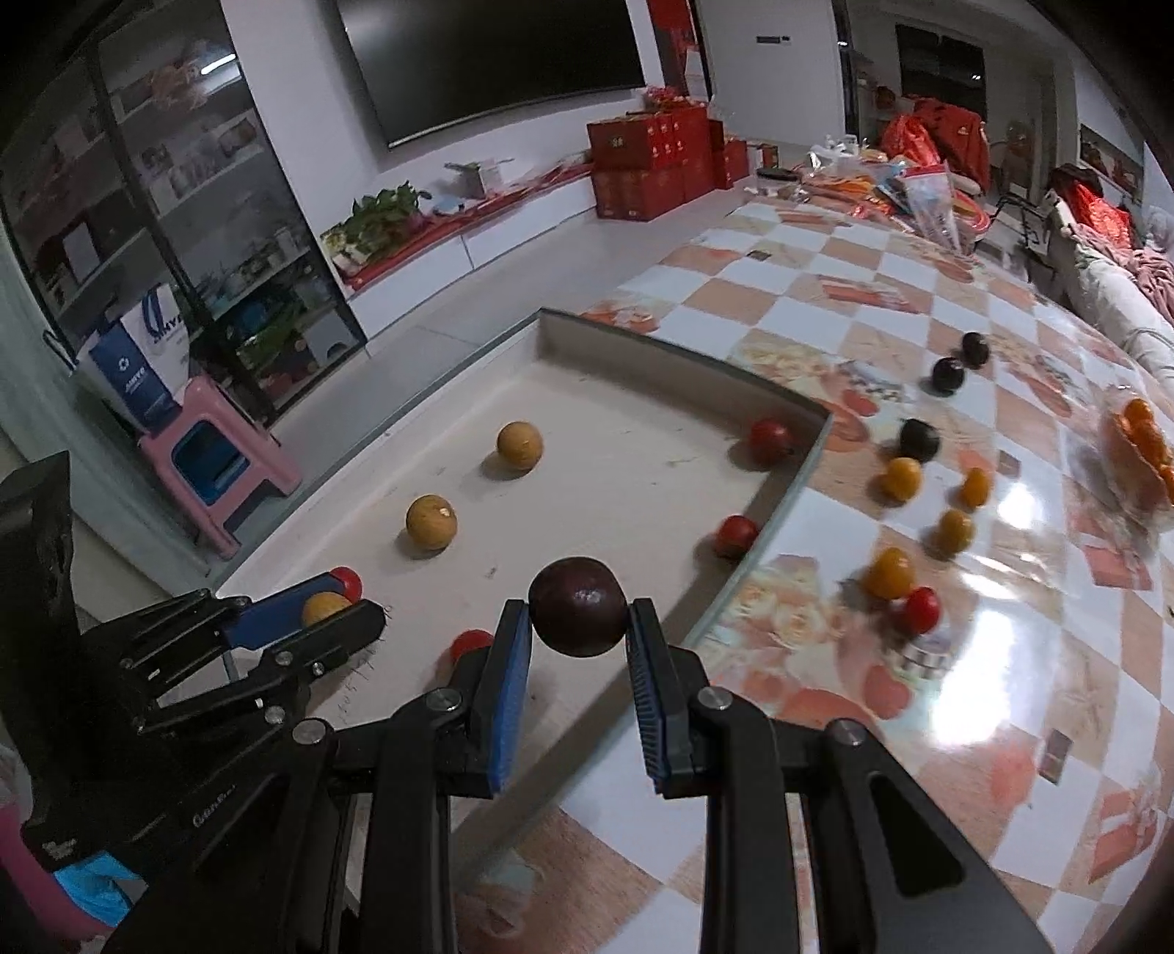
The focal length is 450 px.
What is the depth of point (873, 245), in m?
0.364
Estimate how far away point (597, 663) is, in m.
0.172
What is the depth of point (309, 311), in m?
1.324
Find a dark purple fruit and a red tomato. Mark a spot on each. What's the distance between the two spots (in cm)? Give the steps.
Dark purple fruit: pixel (577, 597), depth: about 11.2 cm
Red tomato: pixel (735, 538), depth: about 17.9 cm
Offset across the image: about 6.7 cm
Depth offset = 17.9 - 11.2 = 6.7 cm
Distance = sqrt(offset across the image^2 + depth offset^2) = sqrt(6.7^2 + 6.7^2) = 9.5 cm
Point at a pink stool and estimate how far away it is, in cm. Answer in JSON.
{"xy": [254, 461], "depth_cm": 105.3}
